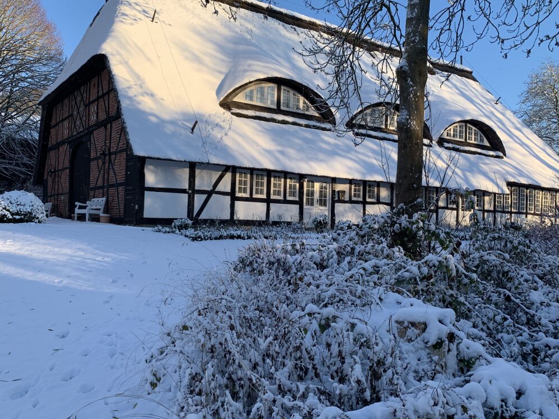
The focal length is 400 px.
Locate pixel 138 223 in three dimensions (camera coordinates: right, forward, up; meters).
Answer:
(-4.24, 11.77, -0.43)

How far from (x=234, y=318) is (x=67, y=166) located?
16.2 metres

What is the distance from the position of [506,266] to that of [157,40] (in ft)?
45.4

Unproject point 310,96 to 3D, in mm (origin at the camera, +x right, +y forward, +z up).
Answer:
(1229, 15800, 4459)

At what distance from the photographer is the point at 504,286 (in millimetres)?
3794

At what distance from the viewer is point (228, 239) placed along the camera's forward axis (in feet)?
34.5

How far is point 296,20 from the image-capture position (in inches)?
738

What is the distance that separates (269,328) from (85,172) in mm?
14593

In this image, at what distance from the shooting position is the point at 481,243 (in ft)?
15.1

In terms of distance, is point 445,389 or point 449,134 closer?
point 445,389

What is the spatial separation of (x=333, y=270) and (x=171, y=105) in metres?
10.4

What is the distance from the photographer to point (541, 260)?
14.2ft

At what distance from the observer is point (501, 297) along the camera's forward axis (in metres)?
3.50

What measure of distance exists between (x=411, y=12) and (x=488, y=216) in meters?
16.7

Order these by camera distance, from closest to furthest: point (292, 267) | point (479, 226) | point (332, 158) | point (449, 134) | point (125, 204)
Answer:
point (292, 267)
point (479, 226)
point (125, 204)
point (332, 158)
point (449, 134)

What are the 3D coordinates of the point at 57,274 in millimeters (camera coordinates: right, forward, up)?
(-3281, 5734, -961)

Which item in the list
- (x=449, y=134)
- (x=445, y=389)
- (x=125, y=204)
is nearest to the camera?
(x=445, y=389)

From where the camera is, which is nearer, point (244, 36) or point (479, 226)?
point (479, 226)

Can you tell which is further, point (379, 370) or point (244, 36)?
point (244, 36)

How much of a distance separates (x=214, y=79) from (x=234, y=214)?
16.2 ft

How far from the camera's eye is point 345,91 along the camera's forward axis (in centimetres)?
771

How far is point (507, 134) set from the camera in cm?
2193

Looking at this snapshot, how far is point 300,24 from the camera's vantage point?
61.7ft
